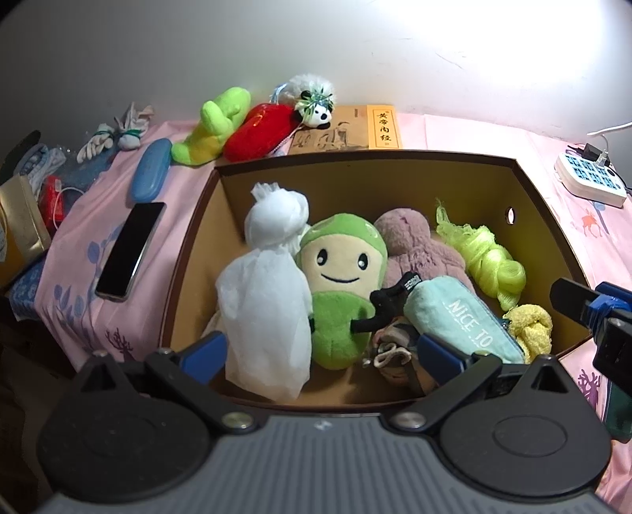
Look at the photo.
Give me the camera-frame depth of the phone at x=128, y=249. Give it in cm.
About 36.9 cm from the camera.
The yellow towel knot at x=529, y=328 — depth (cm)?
About 20.6 cm.
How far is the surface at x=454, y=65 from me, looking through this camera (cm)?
The depth is 42.7 cm.
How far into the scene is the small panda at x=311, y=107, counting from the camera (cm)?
Roughly 45.8 cm.
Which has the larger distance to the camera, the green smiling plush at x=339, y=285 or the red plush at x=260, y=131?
The red plush.
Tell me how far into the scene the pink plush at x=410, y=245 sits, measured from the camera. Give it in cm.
Roughly 27.5 cm.
